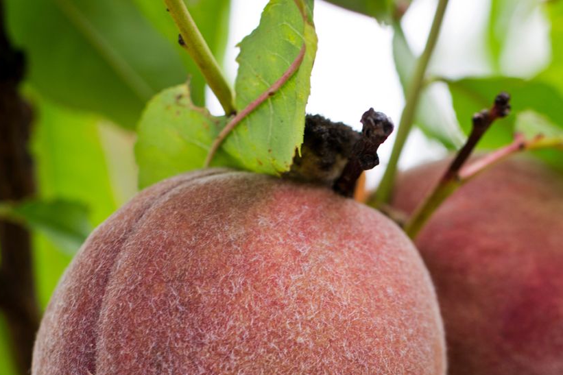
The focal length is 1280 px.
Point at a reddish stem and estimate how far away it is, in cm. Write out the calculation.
Pixel: (254, 105)
Endpoints: (204, 166), (305, 45)
Size in pixels = √((305 − 204)² + (166 − 45)²) = 158 px
Physical size ≈ 2.5 cm
Depth = focal length × physical size ÷ size in pixels = 1280 × 2.5 ÷ 158 = 20.3 cm
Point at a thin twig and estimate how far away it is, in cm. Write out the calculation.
Pixel: (459, 163)
Endpoints: (407, 234), (508, 95)
Size in pixels = √((508 − 407)² + (234 − 95)²) = 172 px
Physical size ≈ 3.0 cm
Depth = focal length × physical size ÷ size in pixels = 1280 × 3.0 ÷ 172 = 22.3 cm
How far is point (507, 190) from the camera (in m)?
0.259
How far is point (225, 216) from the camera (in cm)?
20.1
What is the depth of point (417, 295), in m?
0.206
